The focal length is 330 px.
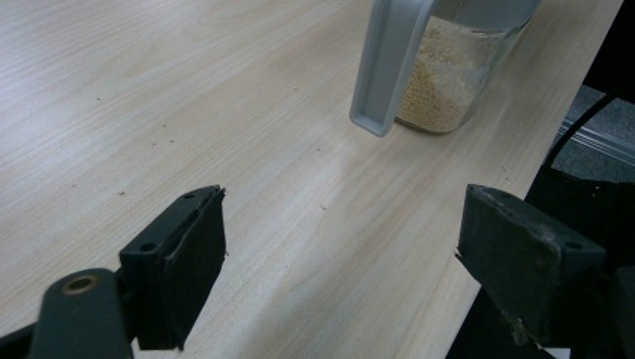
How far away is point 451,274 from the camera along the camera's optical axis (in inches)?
5.85

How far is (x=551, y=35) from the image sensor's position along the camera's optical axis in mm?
274

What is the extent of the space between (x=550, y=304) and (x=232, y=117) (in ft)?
0.58

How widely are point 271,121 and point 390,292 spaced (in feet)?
0.39

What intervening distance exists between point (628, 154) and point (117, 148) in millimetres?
1475

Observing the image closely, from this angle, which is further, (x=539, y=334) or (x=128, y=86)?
(x=128, y=86)

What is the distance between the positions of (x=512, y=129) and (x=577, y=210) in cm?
15.6

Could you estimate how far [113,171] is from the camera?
17.1cm

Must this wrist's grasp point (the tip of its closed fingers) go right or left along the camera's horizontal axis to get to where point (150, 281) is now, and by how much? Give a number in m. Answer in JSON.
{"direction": "left", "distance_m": 0.042}

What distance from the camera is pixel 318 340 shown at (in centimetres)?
13.0

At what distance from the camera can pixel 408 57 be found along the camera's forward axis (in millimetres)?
133

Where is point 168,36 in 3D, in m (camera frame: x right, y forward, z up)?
(-0.113, 0.244, 0.108)

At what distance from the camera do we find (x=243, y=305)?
136 millimetres

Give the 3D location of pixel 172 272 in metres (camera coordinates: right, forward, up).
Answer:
(-0.029, 0.064, -0.019)

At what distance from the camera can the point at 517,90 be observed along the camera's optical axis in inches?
8.97

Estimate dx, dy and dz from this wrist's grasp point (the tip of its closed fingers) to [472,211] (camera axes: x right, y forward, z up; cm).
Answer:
(3.4, -2.2, -0.2)

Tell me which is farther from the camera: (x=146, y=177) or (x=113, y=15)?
(x=113, y=15)

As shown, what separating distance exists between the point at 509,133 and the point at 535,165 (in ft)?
0.08

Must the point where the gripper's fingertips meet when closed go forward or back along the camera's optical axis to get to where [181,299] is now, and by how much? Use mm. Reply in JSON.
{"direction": "back", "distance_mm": 45}

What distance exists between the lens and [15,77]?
0.684 ft

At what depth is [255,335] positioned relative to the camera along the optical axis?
130 millimetres

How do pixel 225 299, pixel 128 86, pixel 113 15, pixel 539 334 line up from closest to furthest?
pixel 539 334 → pixel 225 299 → pixel 128 86 → pixel 113 15

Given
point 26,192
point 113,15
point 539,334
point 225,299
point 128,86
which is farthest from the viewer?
point 113,15

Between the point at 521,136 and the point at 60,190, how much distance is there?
26.2cm

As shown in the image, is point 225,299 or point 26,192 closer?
point 225,299

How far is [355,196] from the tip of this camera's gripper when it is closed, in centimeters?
5.8

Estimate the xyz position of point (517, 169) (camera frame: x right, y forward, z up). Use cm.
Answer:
(11.5, 18.6, 0.6)
